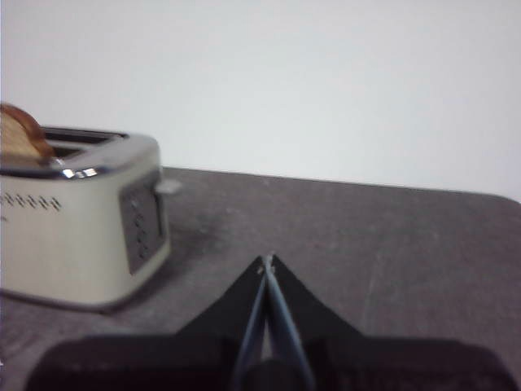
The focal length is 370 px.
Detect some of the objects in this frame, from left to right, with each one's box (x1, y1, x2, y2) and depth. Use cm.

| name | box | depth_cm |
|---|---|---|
| cream toaster | [0, 127, 179, 309] | 36.9 |
| brown bread slice | [0, 103, 55, 160] | 39.6 |

